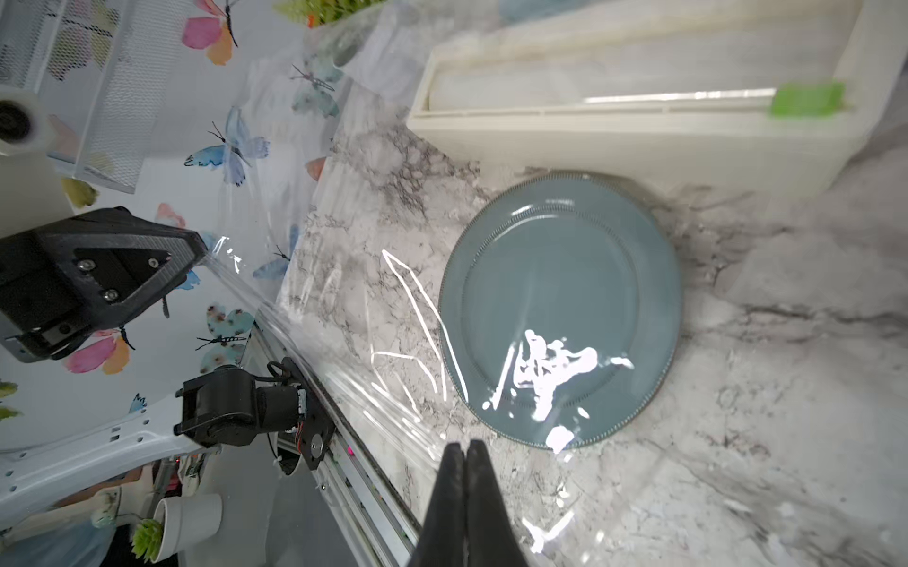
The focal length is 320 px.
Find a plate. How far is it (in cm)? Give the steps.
Pixel: (559, 298)
Edge pixels: (473, 411), (646, 211)
Size in the image = √((646 − 473)² + (411 − 211)²) = 264 px
True size ≈ 22.8 cm
Depth = focal length × true size ÷ size in the image = 320 × 22.8 ÷ 264 = 27.6 cm
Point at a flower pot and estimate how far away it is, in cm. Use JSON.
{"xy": [187, 516], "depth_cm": 56.1}
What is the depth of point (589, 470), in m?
0.244
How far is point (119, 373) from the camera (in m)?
0.581
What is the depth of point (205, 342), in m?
0.665
